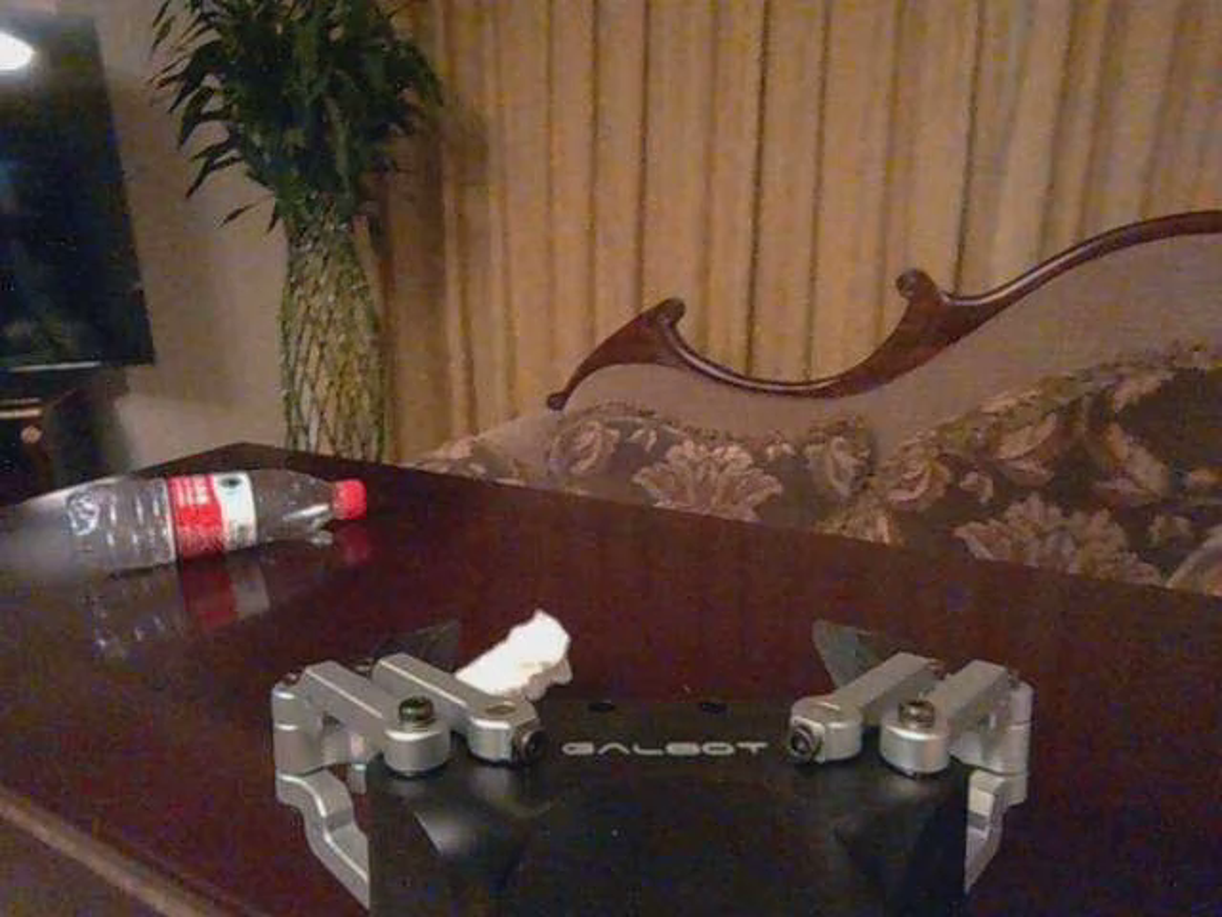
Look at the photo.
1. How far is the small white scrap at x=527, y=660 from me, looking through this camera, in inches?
13.8in, roughly.
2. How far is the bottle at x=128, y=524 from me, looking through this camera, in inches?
20.7in, roughly.
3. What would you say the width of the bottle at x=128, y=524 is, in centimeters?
Somewhere near 5.7cm.
